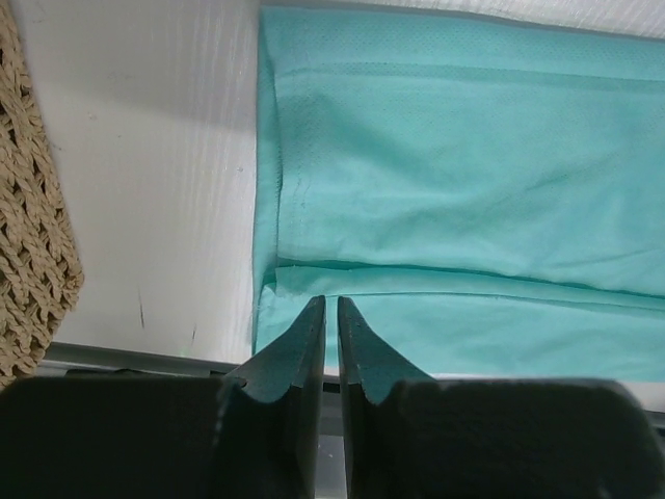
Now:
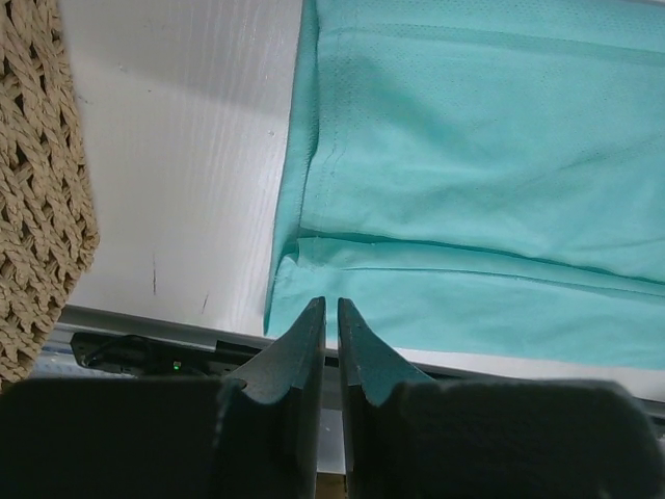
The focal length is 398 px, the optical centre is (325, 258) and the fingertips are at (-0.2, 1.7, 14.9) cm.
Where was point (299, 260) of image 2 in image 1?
[277, 290]
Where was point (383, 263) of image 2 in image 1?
[363, 289]
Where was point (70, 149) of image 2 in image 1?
[45, 195]
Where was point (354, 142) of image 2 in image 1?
[319, 175]
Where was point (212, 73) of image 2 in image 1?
[177, 117]
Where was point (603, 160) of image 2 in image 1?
[566, 180]
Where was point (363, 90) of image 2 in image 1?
[322, 126]
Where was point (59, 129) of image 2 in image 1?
[32, 177]
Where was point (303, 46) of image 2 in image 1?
[262, 87]
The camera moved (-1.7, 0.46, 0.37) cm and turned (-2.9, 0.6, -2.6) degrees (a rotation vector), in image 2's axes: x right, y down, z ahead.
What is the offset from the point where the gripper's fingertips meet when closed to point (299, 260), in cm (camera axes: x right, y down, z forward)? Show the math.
In image 1: (277, 290)
Lens distortion: small
With the camera's turn undone = (277, 290) rotated by (2.9, -0.6, 2.6) degrees = (272, 268)
Shift in x = 272 − 299 = -27 px
Pixels from centre = 272 − 325 = -53 px
Depth = (focal length × move right − pixels from centre × move ahead) / shift = (398 × (-1.7) − (-53) × 0.37) / (-27) = (-676.6 − (-19.61)) / (-27) = -656.99 / (-27) = 24.3 cm
Right of the camera = (x − centre x) × depth / focal length = (299 − 325) × 24.3 / 398 = -1.6 cm
Down from the camera = (y − centre y) × depth / focal length = (260 − 258) × 24.3 / 398 = 0.1 cm
From the fingertips = (right, down, depth) − fingertips = (-1.6, 0.1, 24.3) − (-0.2, 1.7, 14.9) = (-1.4, -1.6, 9.4) cm
Between the fingers? no
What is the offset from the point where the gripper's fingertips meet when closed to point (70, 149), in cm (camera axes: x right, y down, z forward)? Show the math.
In image 1: (45, 195)
Lens distortion: small
With the camera's turn undone = (45, 195) rotated by (2.9, -0.6, 2.6) degrees = (39, 161)
Shift in x = 39 − 70 = -31 px
Pixels from centre = 39 − 325 = -286 px
Depth = (focal length × move right − pixels from centre × move ahead) / shift = (398 × (-1.7) − (-286) × 0.37) / (-31) = (-676.6 − (-105.82)) / (-31) = -570.78 / (-31) = 18.4 cm
Right of the camera ≈ -11.9 cm
Down from the camera ≈ -5.2 cm
From the fingertips = (right, down, depth) − fingertips = (-11.9, -5.2, 18.4) − (-0.2, 1.7, 14.9) = (-11.7, -6.9, 3.5) cm
Between the fingers? no
